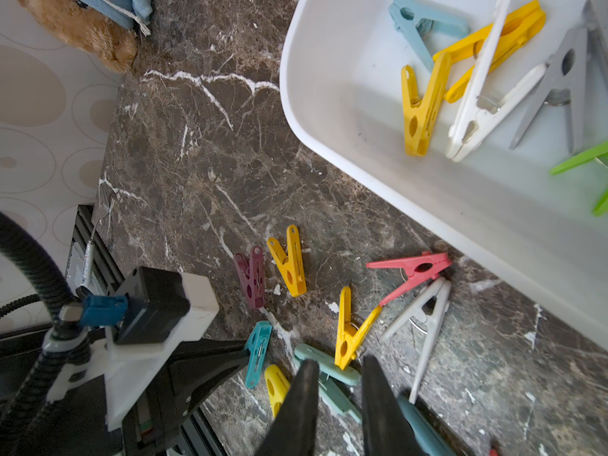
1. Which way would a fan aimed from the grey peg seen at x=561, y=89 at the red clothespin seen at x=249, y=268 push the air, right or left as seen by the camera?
left
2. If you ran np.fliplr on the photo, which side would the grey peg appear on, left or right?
left
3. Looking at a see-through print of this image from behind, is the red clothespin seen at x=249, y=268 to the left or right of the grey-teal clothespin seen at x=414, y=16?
right
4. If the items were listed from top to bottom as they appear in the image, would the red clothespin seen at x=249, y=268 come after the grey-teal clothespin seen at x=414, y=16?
yes
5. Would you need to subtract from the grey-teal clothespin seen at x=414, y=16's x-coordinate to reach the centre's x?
yes
